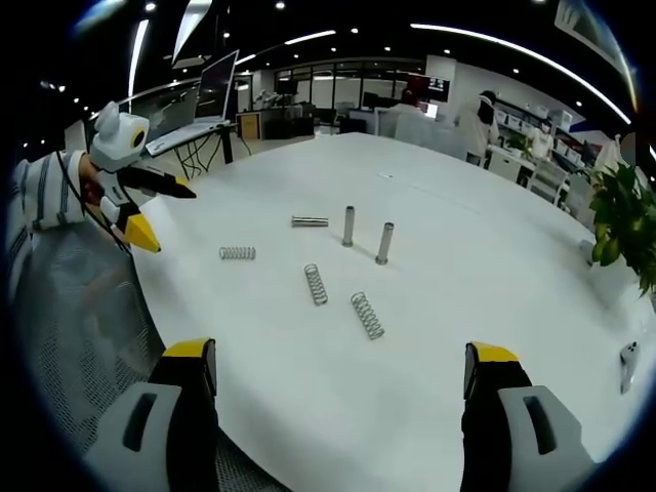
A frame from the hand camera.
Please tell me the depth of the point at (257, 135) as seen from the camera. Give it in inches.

About 167.1 inches from the camera.

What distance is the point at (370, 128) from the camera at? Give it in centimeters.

It's 403.8 centimeters away.

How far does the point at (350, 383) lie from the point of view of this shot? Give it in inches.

I'd estimate 6.4 inches.

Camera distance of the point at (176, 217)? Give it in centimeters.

It's roughly 36.1 centimeters from the lens.

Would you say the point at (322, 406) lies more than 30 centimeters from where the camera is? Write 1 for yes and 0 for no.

0

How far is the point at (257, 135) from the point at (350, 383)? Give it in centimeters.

About 523.8 centimeters, straight-line.

